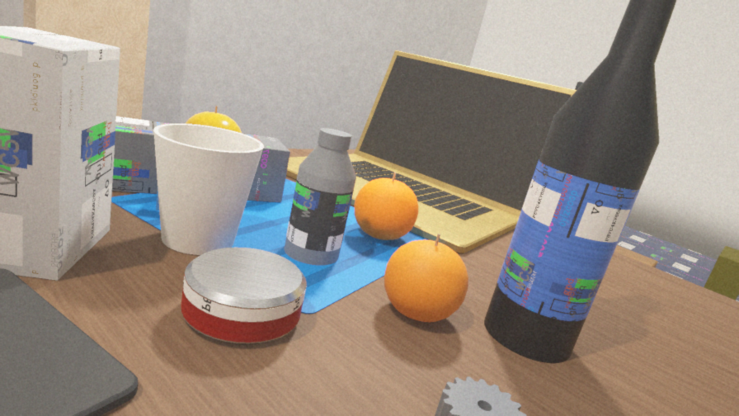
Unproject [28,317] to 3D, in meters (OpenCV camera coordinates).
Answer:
(-0.204, 0.065, 0.281)

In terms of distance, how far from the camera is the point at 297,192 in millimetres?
440

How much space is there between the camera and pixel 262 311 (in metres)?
0.304

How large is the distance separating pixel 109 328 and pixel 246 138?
0.214m

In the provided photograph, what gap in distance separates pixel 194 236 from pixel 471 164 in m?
0.523

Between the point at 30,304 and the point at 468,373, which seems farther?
the point at 468,373

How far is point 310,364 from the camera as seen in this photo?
0.311 metres

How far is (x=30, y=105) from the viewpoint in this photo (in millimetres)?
295

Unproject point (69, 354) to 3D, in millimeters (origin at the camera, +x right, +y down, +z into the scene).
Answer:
(-166, 81, 260)

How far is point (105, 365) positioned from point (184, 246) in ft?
0.532

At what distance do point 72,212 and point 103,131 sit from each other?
7.0 centimetres

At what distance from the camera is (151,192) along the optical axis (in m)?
0.525

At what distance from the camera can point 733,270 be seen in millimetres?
2288

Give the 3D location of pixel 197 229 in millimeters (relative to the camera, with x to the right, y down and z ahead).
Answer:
(-148, 19, 405)

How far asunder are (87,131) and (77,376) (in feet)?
0.589

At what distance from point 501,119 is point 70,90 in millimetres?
642

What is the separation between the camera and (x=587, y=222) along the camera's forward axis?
34.2 cm

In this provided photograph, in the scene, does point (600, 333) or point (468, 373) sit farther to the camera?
point (600, 333)

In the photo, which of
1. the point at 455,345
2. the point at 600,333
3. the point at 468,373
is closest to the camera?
the point at 468,373

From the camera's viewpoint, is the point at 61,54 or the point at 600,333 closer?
the point at 61,54

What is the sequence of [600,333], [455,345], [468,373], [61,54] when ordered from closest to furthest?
[61,54] → [468,373] → [455,345] → [600,333]

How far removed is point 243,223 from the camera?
506 mm

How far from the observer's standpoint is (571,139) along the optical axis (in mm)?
339
